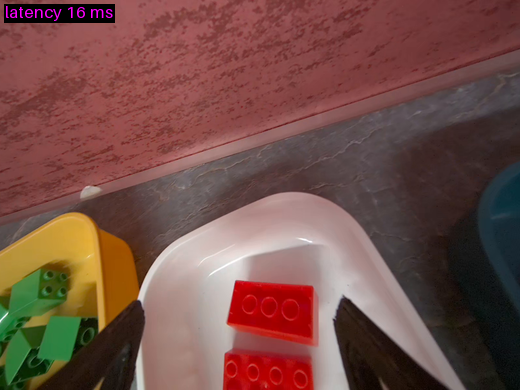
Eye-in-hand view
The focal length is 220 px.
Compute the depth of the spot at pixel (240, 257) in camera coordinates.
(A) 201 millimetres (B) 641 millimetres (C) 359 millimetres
A
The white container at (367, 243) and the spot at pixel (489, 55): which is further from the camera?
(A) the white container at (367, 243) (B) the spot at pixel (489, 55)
B
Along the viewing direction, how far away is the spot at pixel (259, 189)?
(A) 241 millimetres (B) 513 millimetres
A
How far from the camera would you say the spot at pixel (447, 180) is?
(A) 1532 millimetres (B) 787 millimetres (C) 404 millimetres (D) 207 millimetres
D
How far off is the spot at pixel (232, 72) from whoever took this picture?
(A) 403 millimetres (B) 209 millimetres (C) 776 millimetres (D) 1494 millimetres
B
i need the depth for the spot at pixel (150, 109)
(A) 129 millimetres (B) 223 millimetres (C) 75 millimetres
B
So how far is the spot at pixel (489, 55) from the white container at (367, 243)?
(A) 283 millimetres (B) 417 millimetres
A
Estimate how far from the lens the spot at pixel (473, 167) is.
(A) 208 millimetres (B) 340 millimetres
A
